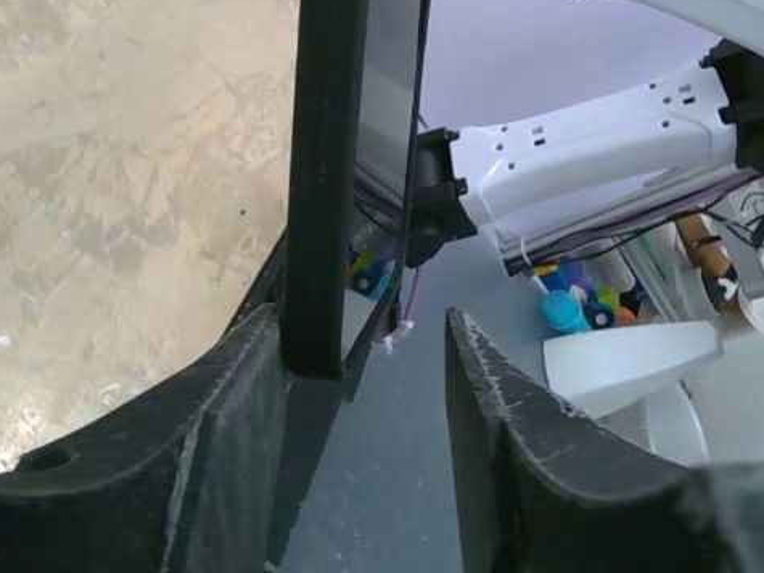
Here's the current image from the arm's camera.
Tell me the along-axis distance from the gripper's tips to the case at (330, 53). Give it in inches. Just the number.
0.6
